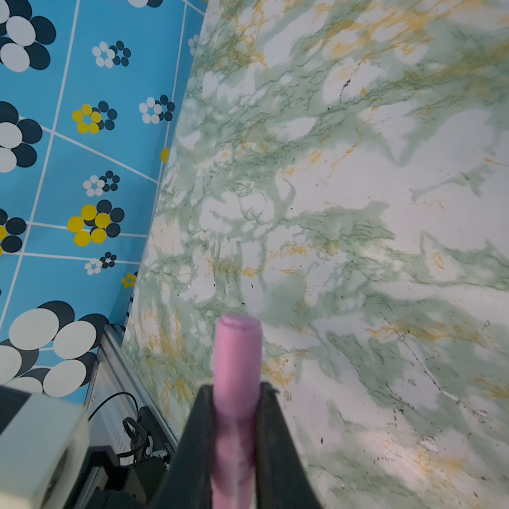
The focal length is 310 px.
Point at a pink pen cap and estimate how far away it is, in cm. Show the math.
Pixel: (240, 331)
Endpoints: (215, 411), (255, 413)
Size in pixels = √((255 - 215)² + (413 - 411)²) = 40 px
Real size ≈ 1.0 cm
Distance = focal length × real size / size in pixels = 310 × 1.0 / 40 = 7.8 cm
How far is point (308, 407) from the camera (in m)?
0.284
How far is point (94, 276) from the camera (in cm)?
60.8
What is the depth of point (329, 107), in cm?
31.6
